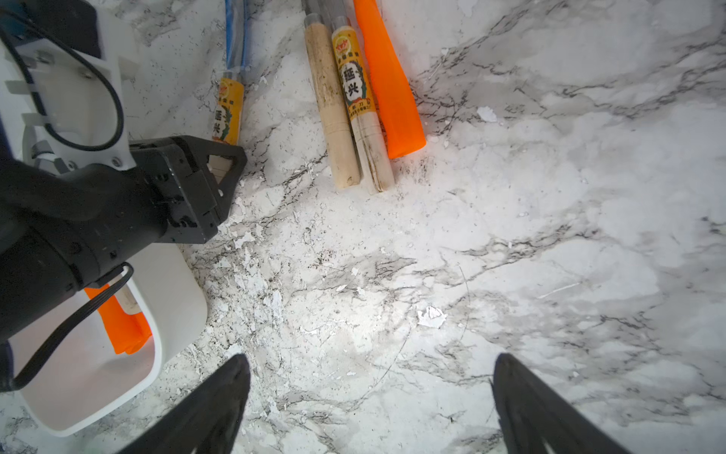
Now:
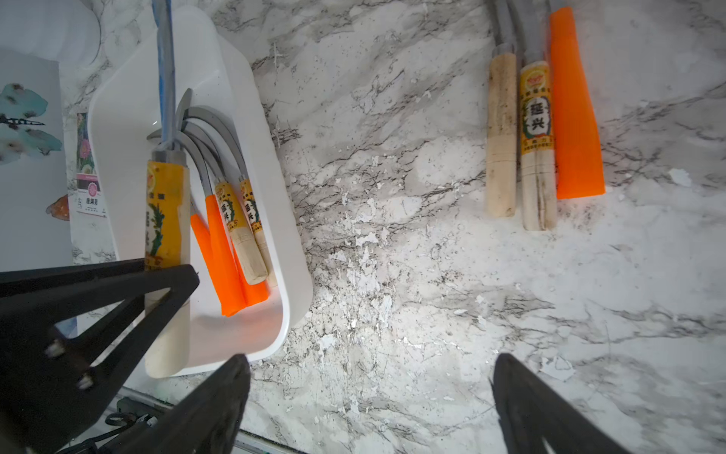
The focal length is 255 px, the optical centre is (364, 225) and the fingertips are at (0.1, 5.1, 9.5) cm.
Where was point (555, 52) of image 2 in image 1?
[359, 15]
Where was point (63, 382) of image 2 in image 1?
out of view
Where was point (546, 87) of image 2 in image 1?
[353, 52]
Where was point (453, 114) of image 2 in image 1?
[291, 95]
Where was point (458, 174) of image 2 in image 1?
[308, 155]
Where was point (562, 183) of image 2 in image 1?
[390, 142]
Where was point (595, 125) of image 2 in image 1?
[406, 80]
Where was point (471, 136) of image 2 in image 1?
[311, 113]
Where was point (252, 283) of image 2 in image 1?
[132, 315]
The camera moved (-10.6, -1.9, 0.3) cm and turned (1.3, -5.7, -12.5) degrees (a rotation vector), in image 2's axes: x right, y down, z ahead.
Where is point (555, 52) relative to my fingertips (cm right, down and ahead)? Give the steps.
Match in image 1: (359, 15)
Lens distortion: small
Without the rotation = (359, 15) rotated by (-1.3, 5.7, 12.5) degrees = (429, 29)
Parallax in x = 429 - 555 = -126 px
Pixels from centre = 429 - 364 = 65 px
Depth = (focal length * move right - pixels from centre * move ahead) / parallax = (255 * (-10.6) - 65 * 0.3) / (-126) = (-2703 - 19.5) / (-126) = -2722.5 / (-126) = 21.6 cm
Right of the camera ≈ 16.2 cm
Down from the camera ≈ -13.7 cm
Offset = (right, down, depth) - fingertips = (16.2, -13.7, 21.6) - (0.1, 5.1, 9.5) = (16.1, -18.8, 12.1) cm
Between the fingers? no
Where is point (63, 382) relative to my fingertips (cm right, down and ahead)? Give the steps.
Match in image 1: out of view, so can't triangulate
Estimated depth ≈ 10.7 cm
Right of the camera ≈ -12.7 cm
Down from the camera ≈ 6.2 cm
Offset = (right, down, depth) - fingertips = (-12.7, 6.2, 10.7) - (0.1, 5.1, 9.5) = (-12.8, 1.1, 1.2) cm
Between the fingers? no
